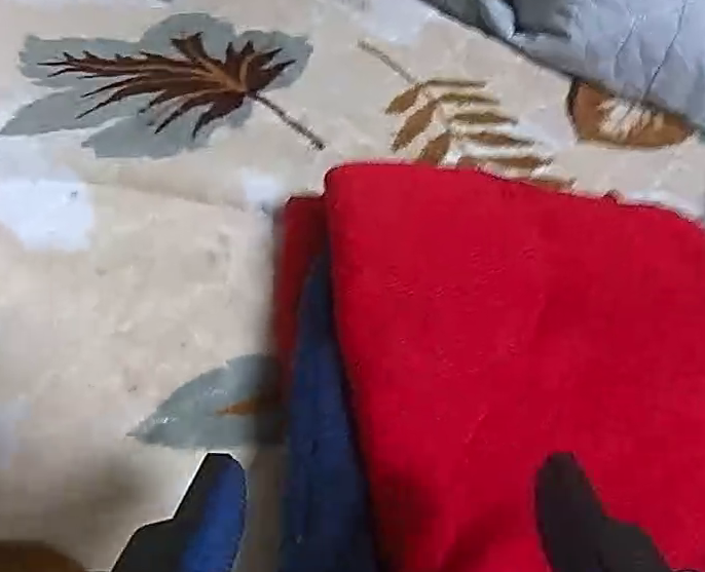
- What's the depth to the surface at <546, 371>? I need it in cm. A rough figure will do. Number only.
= 19
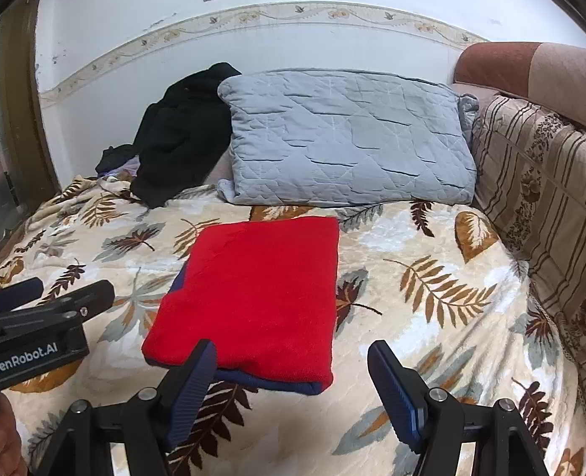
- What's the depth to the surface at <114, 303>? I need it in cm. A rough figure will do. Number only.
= 32
